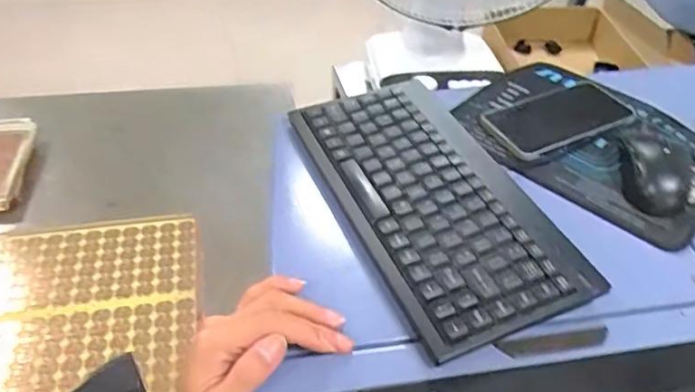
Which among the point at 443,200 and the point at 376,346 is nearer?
the point at 376,346

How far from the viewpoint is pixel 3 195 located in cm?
84.6

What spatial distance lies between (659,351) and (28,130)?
0.940m

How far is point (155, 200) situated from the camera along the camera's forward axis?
1193mm

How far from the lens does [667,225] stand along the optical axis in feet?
1.597

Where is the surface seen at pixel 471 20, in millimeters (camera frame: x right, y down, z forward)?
(223, -314, 1010)

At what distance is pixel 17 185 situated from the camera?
33.46 inches

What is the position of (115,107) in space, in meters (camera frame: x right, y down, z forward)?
(-0.436, -0.167, 1.085)

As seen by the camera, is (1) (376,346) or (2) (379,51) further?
(2) (379,51)

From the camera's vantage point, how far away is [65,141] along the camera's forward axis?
1.134 m

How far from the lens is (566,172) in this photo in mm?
535

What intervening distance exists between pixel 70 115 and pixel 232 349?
919 millimetres

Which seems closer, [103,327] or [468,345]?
[468,345]

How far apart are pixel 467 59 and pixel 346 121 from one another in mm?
774

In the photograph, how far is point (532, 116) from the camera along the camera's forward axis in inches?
23.20

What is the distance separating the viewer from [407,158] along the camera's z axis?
19.79 inches

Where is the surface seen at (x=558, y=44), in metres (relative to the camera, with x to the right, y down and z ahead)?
(0.487, -0.348, 1.294)

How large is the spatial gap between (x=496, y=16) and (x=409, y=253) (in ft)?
2.347

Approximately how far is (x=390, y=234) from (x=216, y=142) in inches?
29.02

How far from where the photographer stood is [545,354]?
393 millimetres

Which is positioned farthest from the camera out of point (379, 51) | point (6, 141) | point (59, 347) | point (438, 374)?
point (379, 51)

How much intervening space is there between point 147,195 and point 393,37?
1.983ft

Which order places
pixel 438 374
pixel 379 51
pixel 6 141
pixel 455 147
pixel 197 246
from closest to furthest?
pixel 438 374, pixel 455 147, pixel 197 246, pixel 6 141, pixel 379 51
